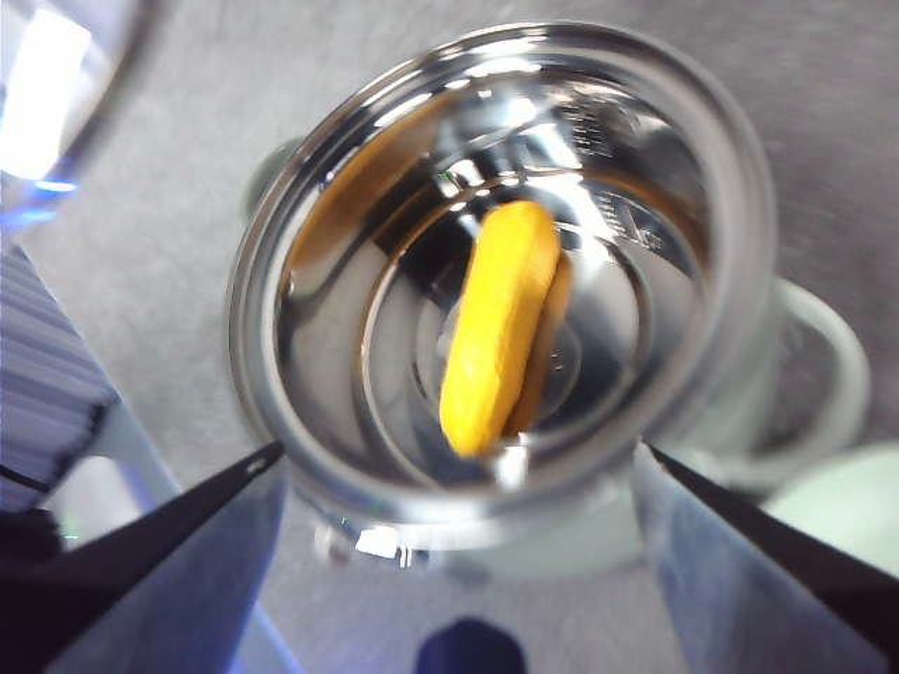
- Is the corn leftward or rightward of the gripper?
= right
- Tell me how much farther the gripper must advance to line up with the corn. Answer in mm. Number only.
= 162
